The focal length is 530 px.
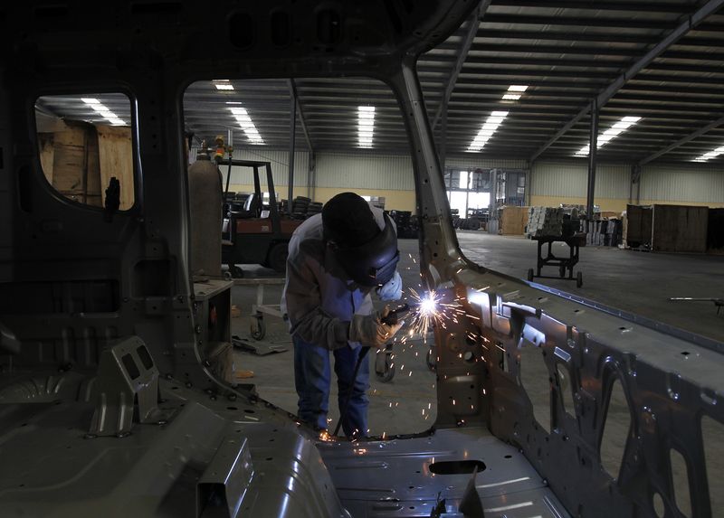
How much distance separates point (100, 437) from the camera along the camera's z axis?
53.2 inches

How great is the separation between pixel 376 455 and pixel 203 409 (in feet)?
2.69

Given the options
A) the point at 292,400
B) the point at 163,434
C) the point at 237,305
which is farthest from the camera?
the point at 237,305

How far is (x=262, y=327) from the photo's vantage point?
5.82 m

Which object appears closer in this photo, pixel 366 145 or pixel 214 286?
pixel 214 286

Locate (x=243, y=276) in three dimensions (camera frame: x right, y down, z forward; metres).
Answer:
(-2.39, 0.35, 10.75)

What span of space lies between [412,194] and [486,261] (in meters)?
16.0

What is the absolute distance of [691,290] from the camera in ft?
29.9

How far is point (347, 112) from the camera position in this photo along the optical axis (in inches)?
762

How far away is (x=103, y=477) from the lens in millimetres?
1126

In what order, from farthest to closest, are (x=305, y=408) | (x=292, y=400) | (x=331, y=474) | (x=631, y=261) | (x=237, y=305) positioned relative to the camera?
(x=631, y=261) > (x=237, y=305) > (x=292, y=400) > (x=305, y=408) > (x=331, y=474)

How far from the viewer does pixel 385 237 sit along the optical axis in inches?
86.8

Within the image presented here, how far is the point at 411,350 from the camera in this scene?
18.2 feet

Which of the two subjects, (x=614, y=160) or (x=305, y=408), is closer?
(x=305, y=408)

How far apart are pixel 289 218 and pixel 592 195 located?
11.9 m

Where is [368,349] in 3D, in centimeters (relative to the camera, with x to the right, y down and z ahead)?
(3, 46, 269)

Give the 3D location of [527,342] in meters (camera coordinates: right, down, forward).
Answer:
(0.58, 0.29, 1.86)

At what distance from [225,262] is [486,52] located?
30.9 ft

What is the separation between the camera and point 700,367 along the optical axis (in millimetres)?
941

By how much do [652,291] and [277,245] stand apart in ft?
22.3

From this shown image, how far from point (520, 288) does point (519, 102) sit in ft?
60.0

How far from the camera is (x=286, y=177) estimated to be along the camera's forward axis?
88.5ft
